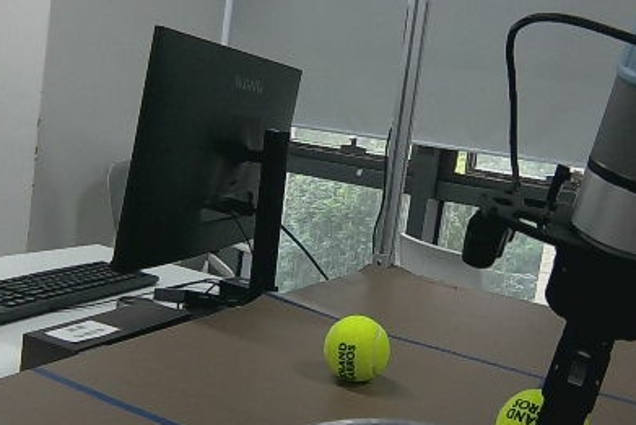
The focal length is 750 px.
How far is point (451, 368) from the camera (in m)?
0.867
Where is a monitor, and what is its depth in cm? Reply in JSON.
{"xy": [218, 105], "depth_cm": 110.3}
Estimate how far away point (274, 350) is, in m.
0.840
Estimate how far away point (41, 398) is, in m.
0.630
